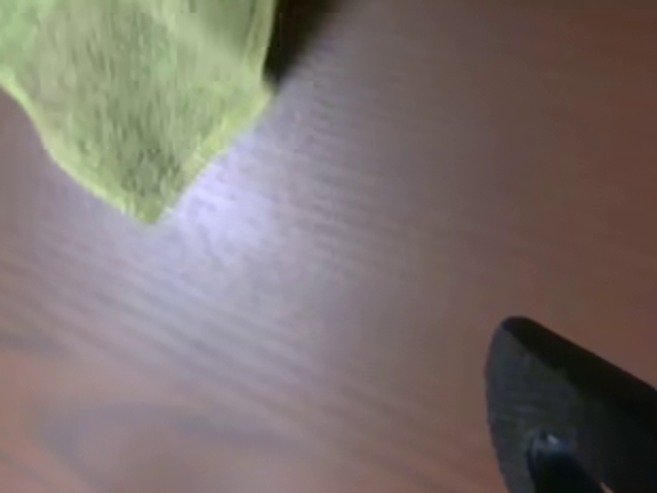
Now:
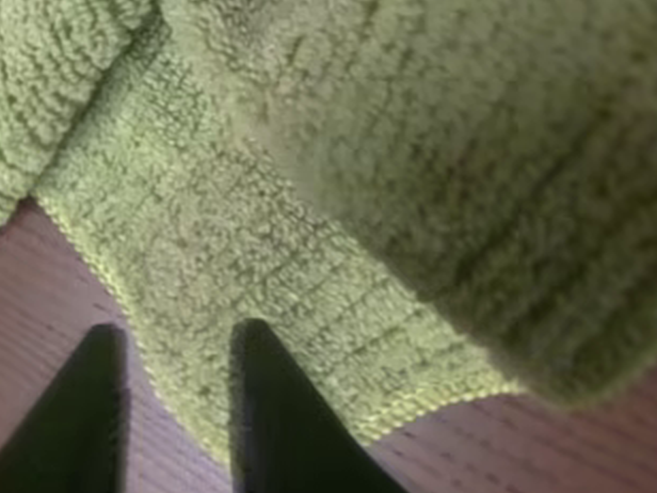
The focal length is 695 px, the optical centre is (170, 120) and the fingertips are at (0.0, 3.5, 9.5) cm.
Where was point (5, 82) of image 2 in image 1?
out of view
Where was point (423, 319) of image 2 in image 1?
[219, 75]
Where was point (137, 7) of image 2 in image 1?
out of view
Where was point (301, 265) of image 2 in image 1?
[136, 50]
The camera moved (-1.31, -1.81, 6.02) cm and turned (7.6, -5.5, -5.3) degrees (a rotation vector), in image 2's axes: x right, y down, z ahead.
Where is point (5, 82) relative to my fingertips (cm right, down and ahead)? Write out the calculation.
In image 1: out of view, so can't triangulate
Depth by eye ≈ 12.2 cm
Right of the camera = (x − centre x) × depth ÷ focal length = (5 − 170) × 12.2 ÷ 695 = -2.9 cm
Down from the camera = (y − centre y) × depth ÷ focal length = (82 − 120) × 12.2 ÷ 695 = -0.7 cm
From the fingertips = (right, down, depth) − fingertips = (-2.9, -0.7, 12.2) − (0.0, 3.5, 9.5) = (-2.9, -4.2, 2.7) cm
Would closing now pinch that exact spot? no
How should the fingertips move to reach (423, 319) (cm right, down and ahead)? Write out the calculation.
In image 1: (219, 75)
Lens distortion: small
With the camera's turn undone = (219, 75) rotated by (-7.6, 5.5, 5.3) degrees = (286, 175)
Shift in y = 175 − 319 = -144 px
Pixels from centre = 175 − 120 = 55 px
Depth = (focal length × move down − pixels from centre × move ahead) ÷ shift = (695 × (-1.81) − 55 × 6.02) ÷ (-144) = (-1257.95 − 331.1) ÷ (-144) = -1589.05 ÷ (-144) = 11.0 cm
Right of the camera = (x − centre x) × depth ÷ focal length = (423 − 170) × 11.0 ÷ 695 = 4.0 cm
Down from the camera = (y − centre y) × depth ÷ focal length = (319 − 120) × 11.0 ÷ 695 = 3.1 cm
From the fingertips = (right, down, depth) − fingertips = (4.0, 3.1, 11.0) − (0.0, 3.5, 9.5) = (4.0, -0.4, 1.5) cm
Would closing now pinch that exact spot? no
